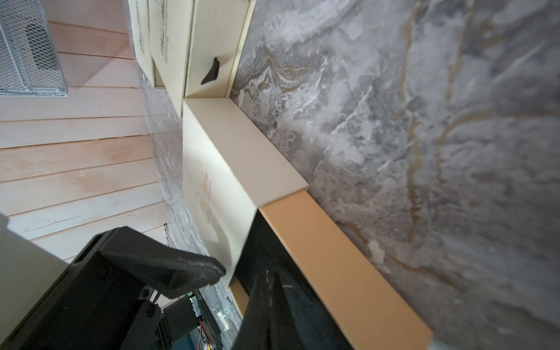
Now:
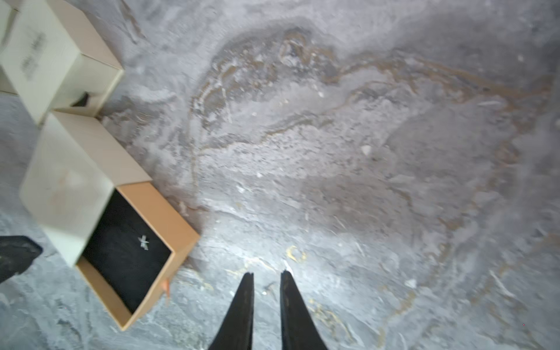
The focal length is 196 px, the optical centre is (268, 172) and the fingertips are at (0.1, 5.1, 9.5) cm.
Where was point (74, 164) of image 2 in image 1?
[211, 170]
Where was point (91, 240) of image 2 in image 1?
[240, 265]
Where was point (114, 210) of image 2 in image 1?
[260, 237]
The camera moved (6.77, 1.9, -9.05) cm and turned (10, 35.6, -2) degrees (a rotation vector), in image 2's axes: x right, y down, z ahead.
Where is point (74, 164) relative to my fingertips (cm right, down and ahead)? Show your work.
In image 1: (211, 170)
Lens distortion: small
Without the rotation = (211, 170) rotated by (-10, -35.6, 2) degrees = (15, 208)
Shift in x = 15 - 74 = -59 px
Pixels from centre = 15 - 268 = -253 px
Depth = (focal length * move right - pixels from centre * move ahead) / shift = (196 * 6.77 - (-253) * (-9.05)) / (-59) = (1326.92 - 2289.65) / (-59) = -962.73 / (-59) = 16.3 cm
Right of the camera = (x - centre x) * depth / focal length = (74 - 268) * 16.3 / 196 = -16.1 cm
Down from the camera = (y - centre y) * depth / focal length = (164 - 172) * 16.3 / 196 = -0.7 cm
From the fingertips = (right, down, depth) - fingertips = (-16.1, -0.7, 16.3) - (0.1, 5.1, 9.5) = (-16.2, -5.8, 6.8) cm
Would the fingertips close on that exact spot? no
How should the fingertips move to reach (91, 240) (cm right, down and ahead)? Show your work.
In image 1: (240, 265)
Lens distortion: small
Without the rotation = (240, 265) rotated by (-10, -35.6, 2) degrees = (55, 360)
Shift in y = 360 - 240 = 120 px
Pixels from centre = 360 - 172 = 188 px
Depth = (focal length * move down - pixels from centre * move ahead) / shift = (196 * 1.9 - 188 * (-9.05)) / 120 = (372.4 - (-1701.4)) / 120 = 2073.8 / 120 = 17.3 cm
Right of the camera ~ -15.7 cm
Down from the camera ~ 5.6 cm
From the fingertips = (right, down, depth) - fingertips = (-15.7, 5.6, 17.3) - (0.1, 5.1, 9.5) = (-15.8, 0.5, 7.8) cm
Would the fingertips close on that exact spot? no
